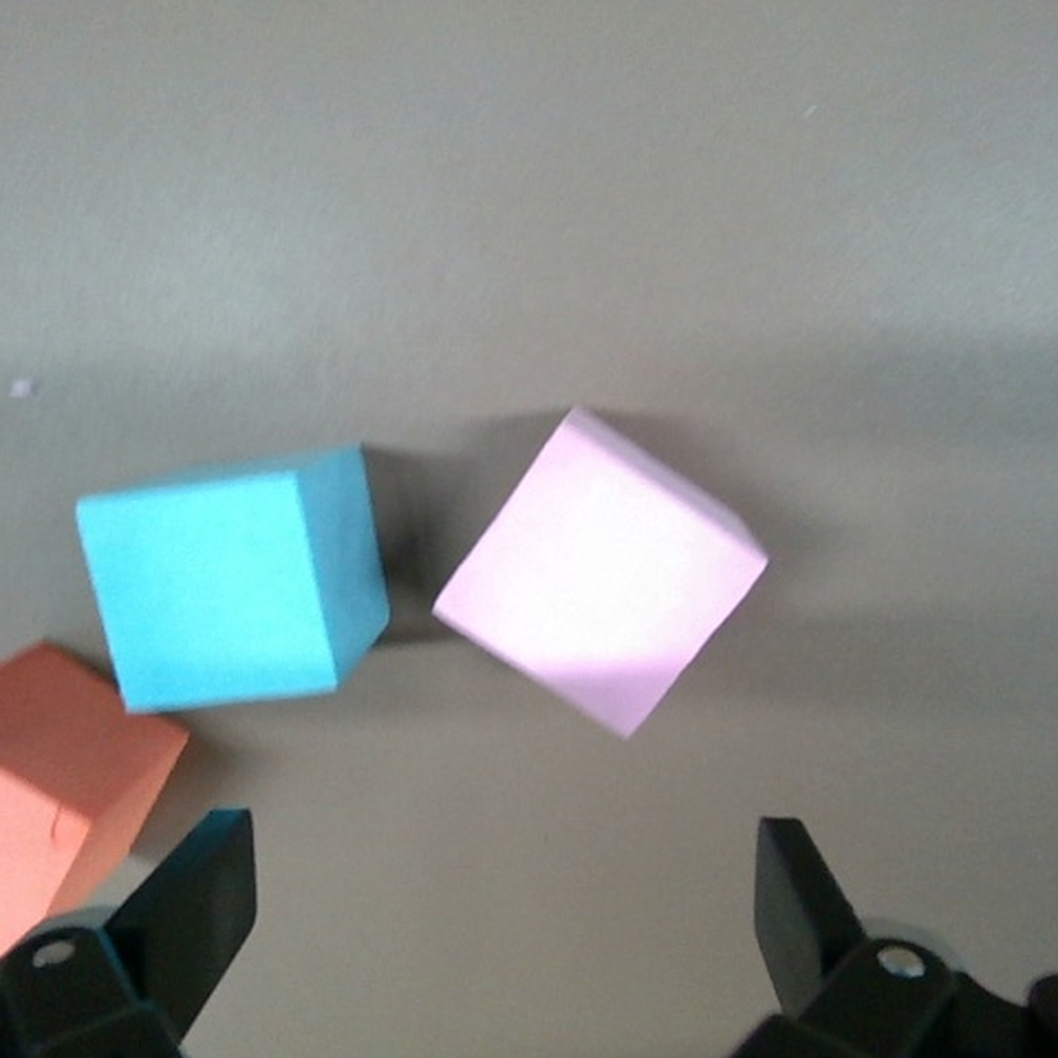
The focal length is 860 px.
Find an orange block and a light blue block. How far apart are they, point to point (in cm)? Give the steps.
Orange block: at (5, 790), depth ≈ 24.4 cm
Light blue block: at (225, 578), depth ≈ 22.4 cm
Gap across the image ≈ 9.5 cm
Depth gap = 24.4 − 22.4 = 2.0 cm
Distance = √(gap across the image² + depth gap²) = √(9.5² + 2.0²) = 9.7 cm
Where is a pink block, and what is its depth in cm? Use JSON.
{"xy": [605, 569], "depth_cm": 21.4}
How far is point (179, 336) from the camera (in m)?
0.268
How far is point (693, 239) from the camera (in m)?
0.251
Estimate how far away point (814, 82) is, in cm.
24.0
